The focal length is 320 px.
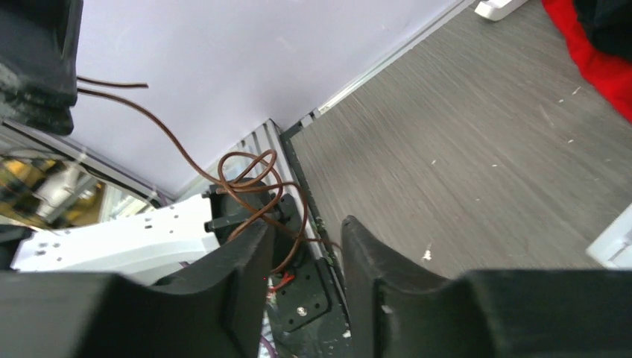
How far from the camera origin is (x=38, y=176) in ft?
3.352

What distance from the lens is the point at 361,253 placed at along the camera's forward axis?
9.6 cm

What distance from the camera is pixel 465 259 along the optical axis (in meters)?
0.329

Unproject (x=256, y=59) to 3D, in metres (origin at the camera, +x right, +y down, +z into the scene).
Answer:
(-0.099, -0.219, 0.568)

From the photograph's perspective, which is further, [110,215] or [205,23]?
[110,215]

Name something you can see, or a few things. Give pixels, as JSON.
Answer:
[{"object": "thin brown cable", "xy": [249, 175]}]

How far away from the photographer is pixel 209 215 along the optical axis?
34.7 cm

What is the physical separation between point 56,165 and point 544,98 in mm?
1314

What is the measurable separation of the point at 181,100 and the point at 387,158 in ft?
1.250

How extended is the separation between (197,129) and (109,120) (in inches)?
5.89

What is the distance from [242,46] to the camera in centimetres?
54.7

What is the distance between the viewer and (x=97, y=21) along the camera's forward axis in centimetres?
46.2

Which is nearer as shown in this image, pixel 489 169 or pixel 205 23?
pixel 489 169

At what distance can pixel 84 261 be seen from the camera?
31.6cm

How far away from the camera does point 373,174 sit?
0.449 metres

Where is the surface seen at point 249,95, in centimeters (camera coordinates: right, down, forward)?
(-11.9, -16.7, 61.1)

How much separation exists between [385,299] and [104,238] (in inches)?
13.99
